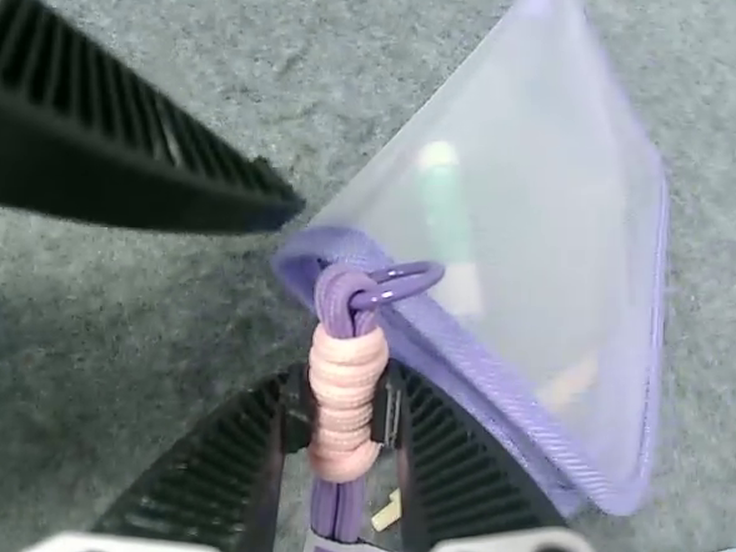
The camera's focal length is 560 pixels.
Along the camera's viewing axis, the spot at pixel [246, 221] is 0.110 m out.
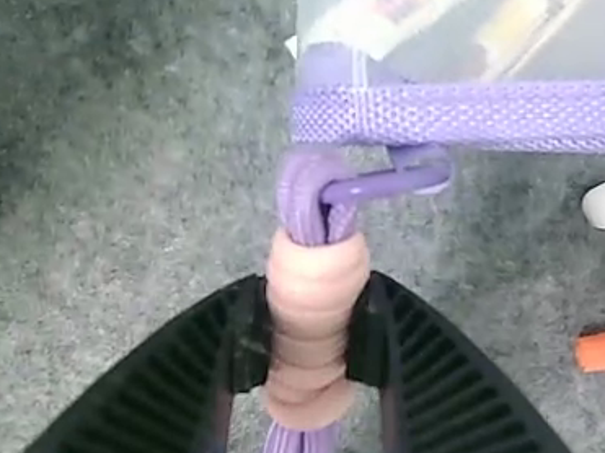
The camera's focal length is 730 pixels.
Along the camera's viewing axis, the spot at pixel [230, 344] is 0.115 m out.
